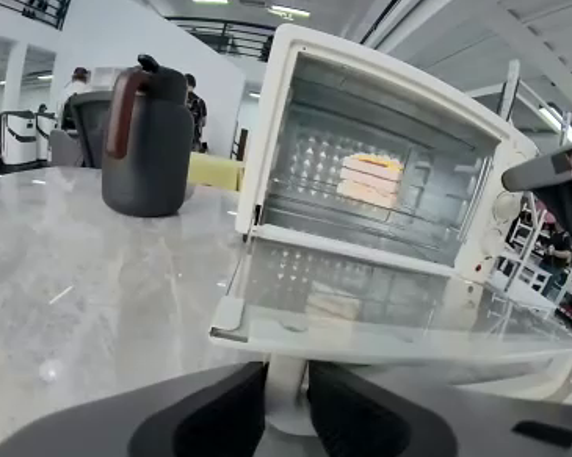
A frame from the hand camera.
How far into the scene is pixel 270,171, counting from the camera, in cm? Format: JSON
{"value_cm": 27.5}
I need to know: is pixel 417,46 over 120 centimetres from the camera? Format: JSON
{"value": true}
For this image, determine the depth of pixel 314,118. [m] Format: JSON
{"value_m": 0.458}
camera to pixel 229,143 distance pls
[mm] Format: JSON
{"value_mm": 3567}
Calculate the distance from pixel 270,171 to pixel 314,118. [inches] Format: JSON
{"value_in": 9.9}
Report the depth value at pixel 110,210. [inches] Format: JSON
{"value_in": 12.3}
